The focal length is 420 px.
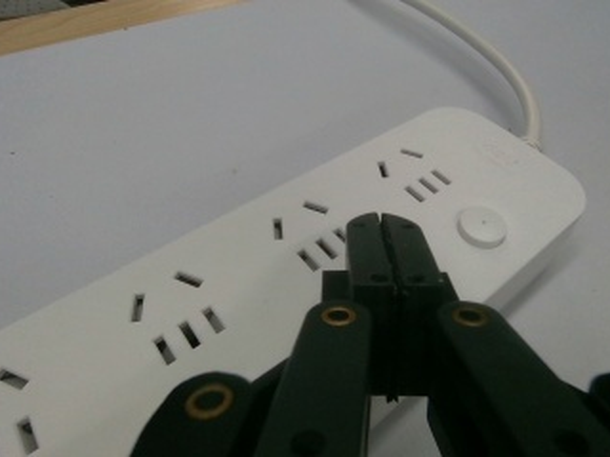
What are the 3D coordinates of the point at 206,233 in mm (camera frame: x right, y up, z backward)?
(-27, -1, -120)

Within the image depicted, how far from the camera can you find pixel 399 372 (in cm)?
7.8

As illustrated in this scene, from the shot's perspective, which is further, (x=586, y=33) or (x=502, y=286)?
(x=586, y=33)

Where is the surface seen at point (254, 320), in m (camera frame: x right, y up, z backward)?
(-0.012, -0.023, -0.103)

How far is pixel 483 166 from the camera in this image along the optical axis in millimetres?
136

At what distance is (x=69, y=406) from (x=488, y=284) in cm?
10.4

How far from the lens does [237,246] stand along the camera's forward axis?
11.6 cm

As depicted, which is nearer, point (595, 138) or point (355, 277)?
point (355, 277)

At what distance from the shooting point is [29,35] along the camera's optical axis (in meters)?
0.288

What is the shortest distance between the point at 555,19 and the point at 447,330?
0.976 feet

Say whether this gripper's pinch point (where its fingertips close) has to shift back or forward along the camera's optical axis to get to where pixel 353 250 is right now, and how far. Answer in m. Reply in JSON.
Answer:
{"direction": "back", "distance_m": 0.024}

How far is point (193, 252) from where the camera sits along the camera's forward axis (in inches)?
4.54

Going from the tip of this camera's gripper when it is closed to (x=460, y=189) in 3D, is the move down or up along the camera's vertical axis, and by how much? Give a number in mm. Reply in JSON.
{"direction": "up", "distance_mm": 20}

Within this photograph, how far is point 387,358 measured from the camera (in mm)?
78

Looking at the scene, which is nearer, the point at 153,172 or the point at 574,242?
the point at 574,242

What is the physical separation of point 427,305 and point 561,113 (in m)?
0.185

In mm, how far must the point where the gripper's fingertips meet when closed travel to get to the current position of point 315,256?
16

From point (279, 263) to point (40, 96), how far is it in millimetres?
174

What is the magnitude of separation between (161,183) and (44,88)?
0.316 ft

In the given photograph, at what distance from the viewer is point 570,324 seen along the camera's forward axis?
5.21 inches

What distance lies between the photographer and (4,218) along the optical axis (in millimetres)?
164

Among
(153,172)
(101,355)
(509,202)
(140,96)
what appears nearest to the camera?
(101,355)

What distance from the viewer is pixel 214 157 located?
184 mm

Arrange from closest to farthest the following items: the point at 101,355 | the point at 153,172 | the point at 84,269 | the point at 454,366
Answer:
the point at 454,366 < the point at 101,355 < the point at 84,269 < the point at 153,172

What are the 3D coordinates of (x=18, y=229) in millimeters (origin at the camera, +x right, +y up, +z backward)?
(-106, 0, -161)

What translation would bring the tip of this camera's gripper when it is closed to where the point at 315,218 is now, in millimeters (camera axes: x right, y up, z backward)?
(-15, 11, -10)

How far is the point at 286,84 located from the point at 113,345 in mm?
161
